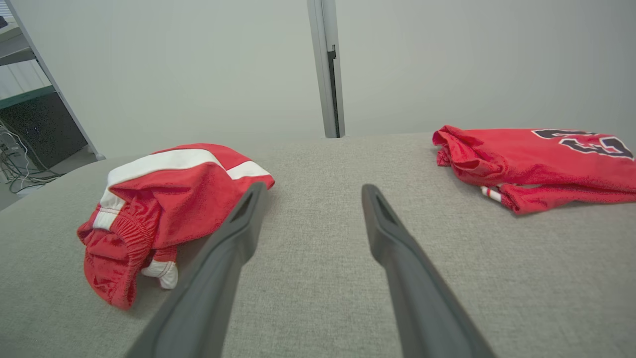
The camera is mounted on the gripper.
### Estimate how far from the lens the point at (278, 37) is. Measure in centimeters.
64.4 cm

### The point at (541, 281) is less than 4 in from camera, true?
No

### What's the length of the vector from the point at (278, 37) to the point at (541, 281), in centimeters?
70.6 cm

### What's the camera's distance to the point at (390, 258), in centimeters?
7.5 cm

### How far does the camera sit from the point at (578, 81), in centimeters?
56.4 cm

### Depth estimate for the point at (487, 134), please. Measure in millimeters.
334 mm

